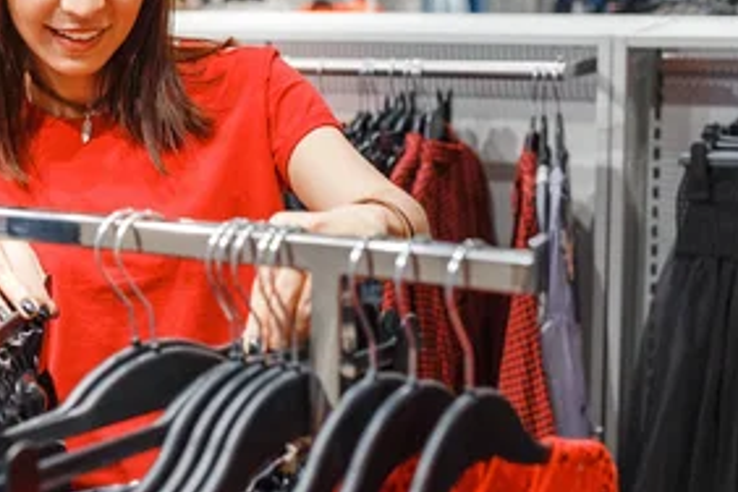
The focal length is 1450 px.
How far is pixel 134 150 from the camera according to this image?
160cm

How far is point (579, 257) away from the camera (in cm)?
239

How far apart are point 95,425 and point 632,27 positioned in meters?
1.40

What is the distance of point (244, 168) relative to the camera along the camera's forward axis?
1610 millimetres

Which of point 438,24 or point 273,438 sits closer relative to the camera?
point 273,438

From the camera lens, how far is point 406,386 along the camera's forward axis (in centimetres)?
104

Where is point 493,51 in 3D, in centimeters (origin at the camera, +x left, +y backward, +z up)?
(-20, -243, 32)

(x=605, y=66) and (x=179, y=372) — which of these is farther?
(x=605, y=66)

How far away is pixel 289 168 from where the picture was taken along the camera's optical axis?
5.35ft

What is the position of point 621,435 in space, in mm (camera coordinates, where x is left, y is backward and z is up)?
(-394, -2324, -298)

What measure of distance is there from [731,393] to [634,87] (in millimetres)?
535

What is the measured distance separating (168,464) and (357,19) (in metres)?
1.68

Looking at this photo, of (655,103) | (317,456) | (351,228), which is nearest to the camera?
(317,456)

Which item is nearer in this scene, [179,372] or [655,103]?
[179,372]

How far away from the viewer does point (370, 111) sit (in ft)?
8.40

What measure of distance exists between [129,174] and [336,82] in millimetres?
1032

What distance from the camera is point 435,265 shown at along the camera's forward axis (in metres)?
1.06

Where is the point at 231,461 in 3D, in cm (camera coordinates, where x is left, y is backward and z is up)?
(10, -102, -15)

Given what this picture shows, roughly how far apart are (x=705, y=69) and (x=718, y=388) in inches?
23.1

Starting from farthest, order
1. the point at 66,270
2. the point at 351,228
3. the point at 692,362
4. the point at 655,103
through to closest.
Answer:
the point at 655,103, the point at 692,362, the point at 66,270, the point at 351,228

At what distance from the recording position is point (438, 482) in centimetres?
102

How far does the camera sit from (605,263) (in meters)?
2.30

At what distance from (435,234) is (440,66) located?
10.8 inches
